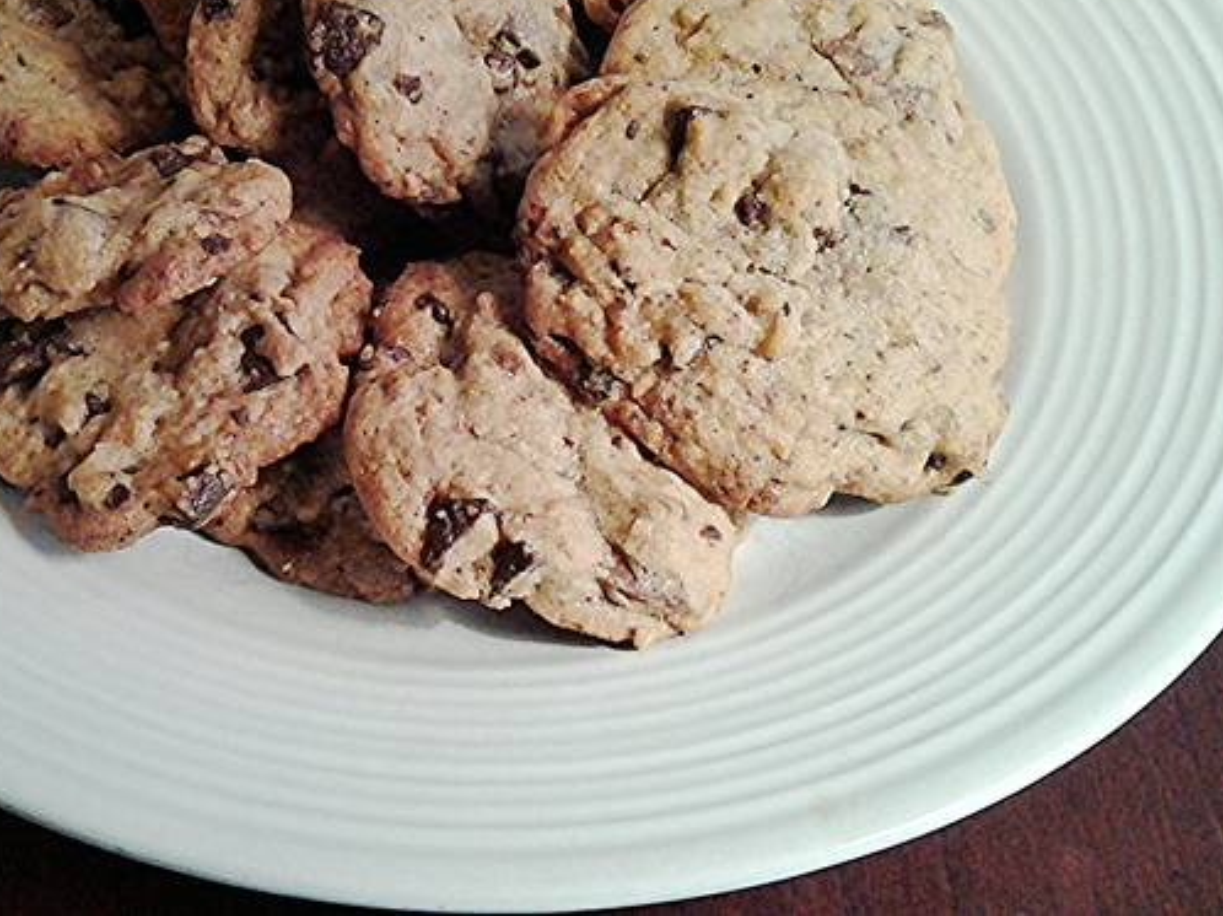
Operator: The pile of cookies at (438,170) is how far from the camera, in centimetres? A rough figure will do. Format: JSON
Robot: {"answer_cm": 43}
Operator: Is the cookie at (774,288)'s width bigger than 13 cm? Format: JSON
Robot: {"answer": false}
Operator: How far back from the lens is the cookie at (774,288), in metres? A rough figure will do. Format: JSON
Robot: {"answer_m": 0.42}
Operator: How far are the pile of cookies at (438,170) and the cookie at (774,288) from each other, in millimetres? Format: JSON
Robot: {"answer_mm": 53}
